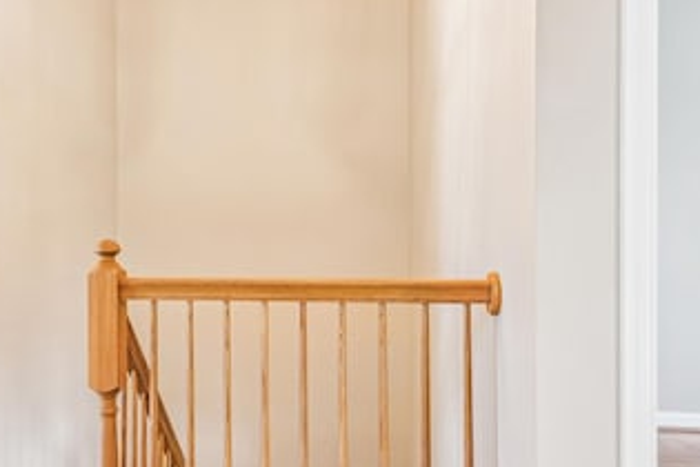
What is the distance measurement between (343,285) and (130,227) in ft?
10.2

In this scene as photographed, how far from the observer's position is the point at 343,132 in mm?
4652

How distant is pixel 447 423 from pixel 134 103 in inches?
121

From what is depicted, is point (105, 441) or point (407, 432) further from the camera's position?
point (407, 432)

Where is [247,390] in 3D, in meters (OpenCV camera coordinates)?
(-0.69, 1.03, 4.68)

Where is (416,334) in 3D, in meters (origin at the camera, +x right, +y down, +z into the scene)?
(0.37, 0.61, 4.46)

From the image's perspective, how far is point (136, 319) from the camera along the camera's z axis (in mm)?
4705

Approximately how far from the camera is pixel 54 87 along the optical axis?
3480mm

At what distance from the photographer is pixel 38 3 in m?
3.28

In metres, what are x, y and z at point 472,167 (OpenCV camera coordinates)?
(0.36, -0.20, 2.34)

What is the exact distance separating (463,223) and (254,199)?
237 cm

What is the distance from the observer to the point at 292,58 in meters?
4.66

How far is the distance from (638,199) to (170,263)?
3584 mm

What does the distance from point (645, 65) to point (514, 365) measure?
67 centimetres

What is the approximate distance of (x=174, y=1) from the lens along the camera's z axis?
15.3 feet

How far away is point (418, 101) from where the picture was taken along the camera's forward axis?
162 inches

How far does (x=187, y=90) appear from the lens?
4645 millimetres

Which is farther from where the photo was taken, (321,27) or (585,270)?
(321,27)

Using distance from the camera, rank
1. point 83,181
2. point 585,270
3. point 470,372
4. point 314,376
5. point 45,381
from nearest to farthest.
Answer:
point 585,270 < point 470,372 < point 45,381 < point 83,181 < point 314,376

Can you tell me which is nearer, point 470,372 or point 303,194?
point 470,372

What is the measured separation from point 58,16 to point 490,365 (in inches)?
113

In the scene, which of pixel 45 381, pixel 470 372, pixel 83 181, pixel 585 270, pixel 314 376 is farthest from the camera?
pixel 314 376

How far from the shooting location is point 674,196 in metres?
4.58
